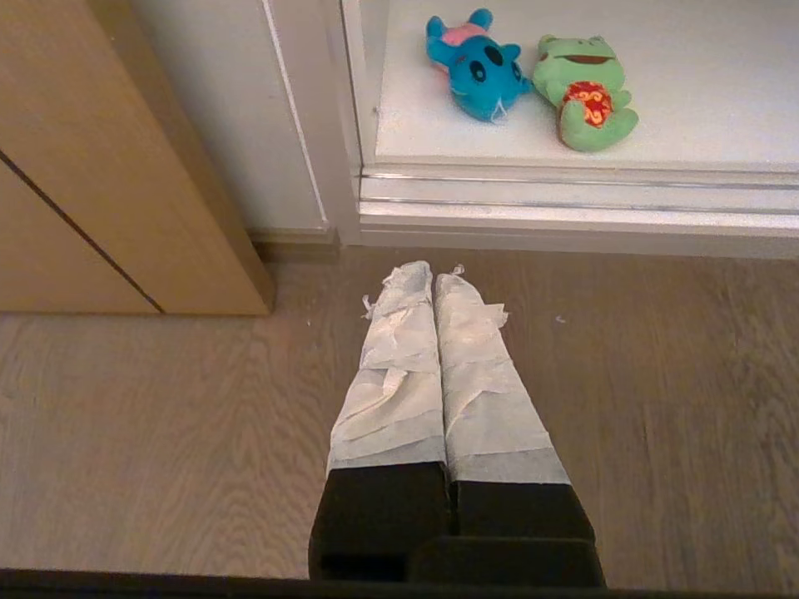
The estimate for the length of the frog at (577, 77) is 176 millimetres.
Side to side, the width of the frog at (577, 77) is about 112 millimetres.
